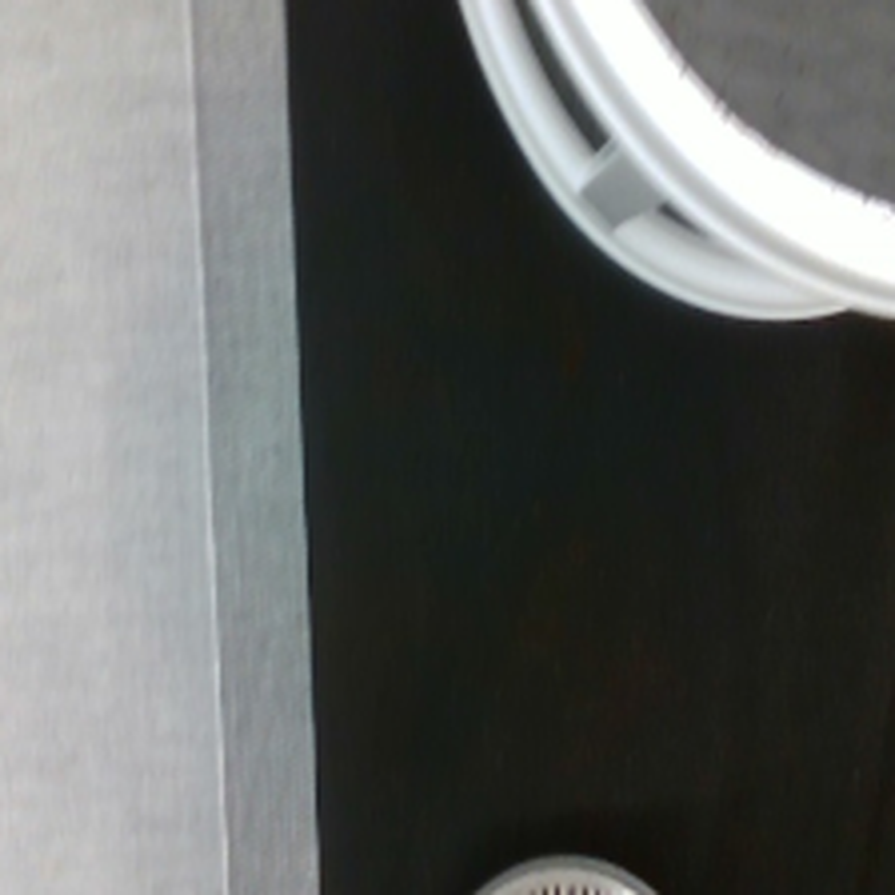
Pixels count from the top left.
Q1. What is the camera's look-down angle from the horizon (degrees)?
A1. Approximately 86°

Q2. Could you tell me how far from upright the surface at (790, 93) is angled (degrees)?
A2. Approximately 88°

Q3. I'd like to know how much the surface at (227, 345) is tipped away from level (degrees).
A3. Approximately 1°

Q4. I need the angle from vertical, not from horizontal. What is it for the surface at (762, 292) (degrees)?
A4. Approximately 46°

